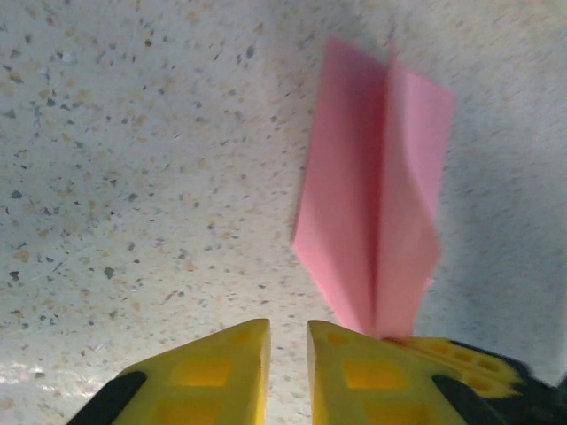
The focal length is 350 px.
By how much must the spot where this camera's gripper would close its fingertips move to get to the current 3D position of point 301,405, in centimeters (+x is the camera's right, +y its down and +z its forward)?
(0.8, 6.4, 8.1)

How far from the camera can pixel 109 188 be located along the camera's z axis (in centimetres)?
12.4

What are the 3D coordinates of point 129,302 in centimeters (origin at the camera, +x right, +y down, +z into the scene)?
(-5.8, 3.4, 13.0)

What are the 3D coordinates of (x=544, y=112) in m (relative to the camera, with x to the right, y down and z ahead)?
(0.207, -0.079, 0.271)

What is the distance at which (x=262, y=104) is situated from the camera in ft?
0.496

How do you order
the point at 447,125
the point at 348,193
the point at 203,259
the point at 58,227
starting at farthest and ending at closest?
1. the point at 447,125
2. the point at 348,193
3. the point at 203,259
4. the point at 58,227

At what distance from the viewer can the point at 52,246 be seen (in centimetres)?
11.7

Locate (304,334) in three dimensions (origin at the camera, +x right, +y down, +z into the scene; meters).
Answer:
(0.010, 0.061, 0.171)

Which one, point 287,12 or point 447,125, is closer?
point 287,12

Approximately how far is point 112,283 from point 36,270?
0.024 m

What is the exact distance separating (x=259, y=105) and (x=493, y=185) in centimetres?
18.6

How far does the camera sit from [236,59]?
0.471 ft

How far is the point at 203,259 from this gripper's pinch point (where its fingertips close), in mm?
62

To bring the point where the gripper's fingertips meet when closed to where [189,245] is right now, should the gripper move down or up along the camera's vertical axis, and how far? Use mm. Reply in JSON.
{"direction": "up", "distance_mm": 21}

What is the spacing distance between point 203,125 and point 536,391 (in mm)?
186

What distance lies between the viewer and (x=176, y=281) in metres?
0.138

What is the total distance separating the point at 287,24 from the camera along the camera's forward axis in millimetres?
154

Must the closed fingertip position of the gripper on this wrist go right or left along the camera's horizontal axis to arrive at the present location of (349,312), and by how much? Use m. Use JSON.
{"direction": "right", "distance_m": 0.034}

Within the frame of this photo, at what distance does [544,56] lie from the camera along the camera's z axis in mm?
264

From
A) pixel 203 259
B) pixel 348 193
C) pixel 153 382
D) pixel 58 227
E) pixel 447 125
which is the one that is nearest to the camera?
pixel 153 382

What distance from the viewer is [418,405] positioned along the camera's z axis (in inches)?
2.23

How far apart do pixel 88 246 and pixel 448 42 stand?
0.733ft

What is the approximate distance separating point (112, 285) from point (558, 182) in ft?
1.129

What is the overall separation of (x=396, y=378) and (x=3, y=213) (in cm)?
12.4

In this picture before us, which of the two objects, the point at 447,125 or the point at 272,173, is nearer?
the point at 272,173

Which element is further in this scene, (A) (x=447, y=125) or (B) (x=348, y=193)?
(A) (x=447, y=125)

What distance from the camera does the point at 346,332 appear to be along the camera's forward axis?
8.1 cm
